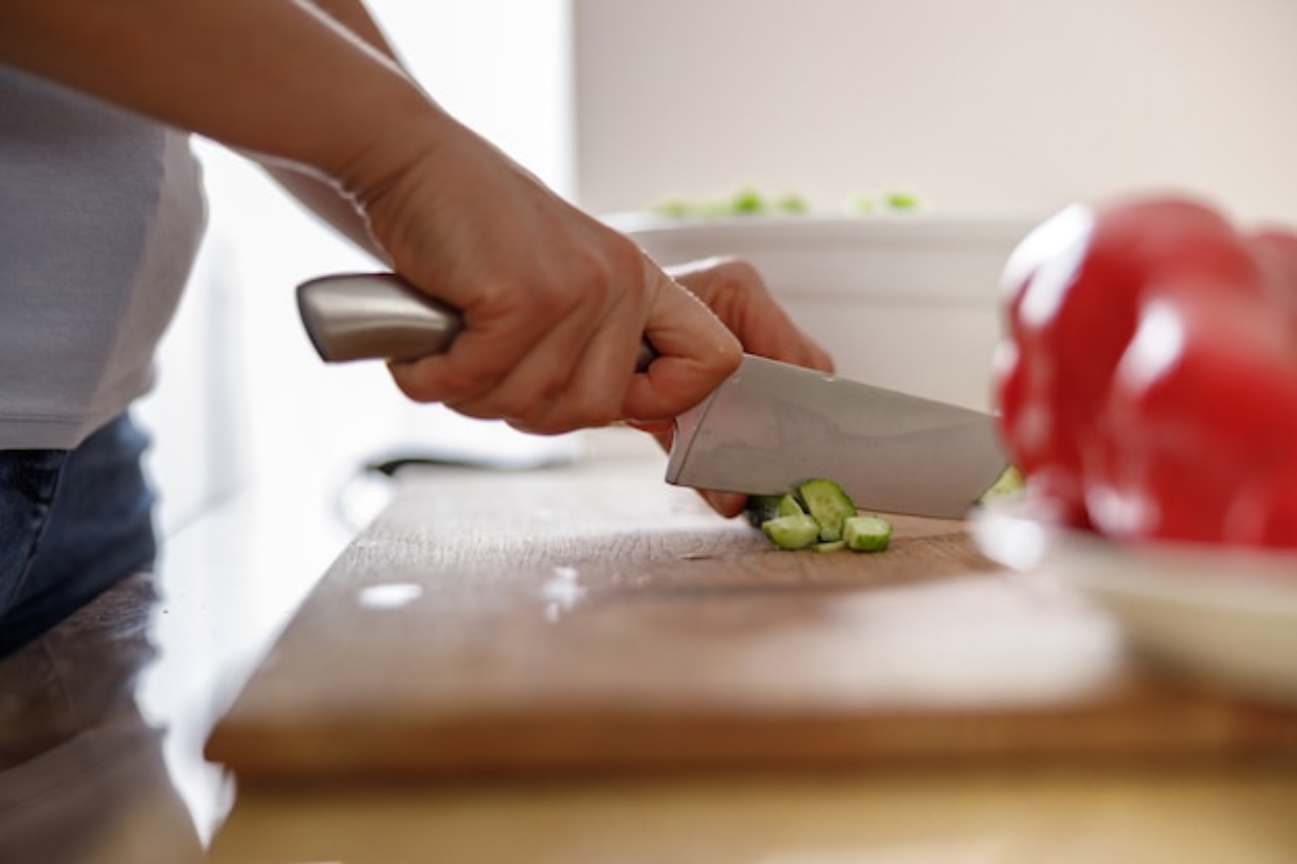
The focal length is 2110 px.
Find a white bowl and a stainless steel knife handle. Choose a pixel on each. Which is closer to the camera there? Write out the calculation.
White bowl: pixel (871, 286), depth ~ 99.9 cm
Stainless steel knife handle: pixel (384, 320), depth ~ 65.8 cm
Depths: 65.8 < 99.9
Answer: stainless steel knife handle
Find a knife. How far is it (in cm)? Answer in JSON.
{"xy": [732, 417], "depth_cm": 77.3}
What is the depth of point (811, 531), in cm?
75.7
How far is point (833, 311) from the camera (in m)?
1.01
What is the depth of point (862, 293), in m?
1.00
